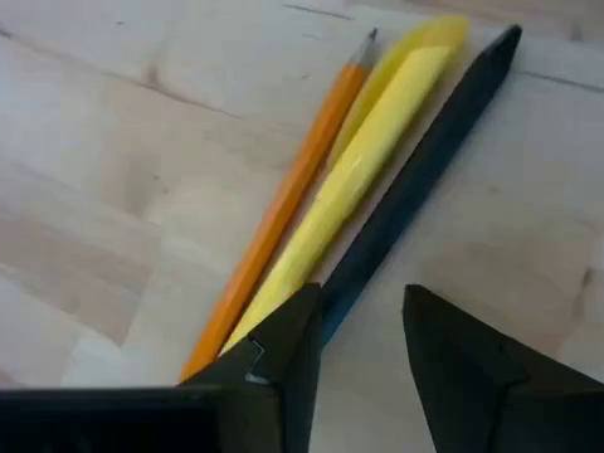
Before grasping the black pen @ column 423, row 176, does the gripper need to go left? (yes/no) no
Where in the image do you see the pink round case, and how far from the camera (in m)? no pink round case visible
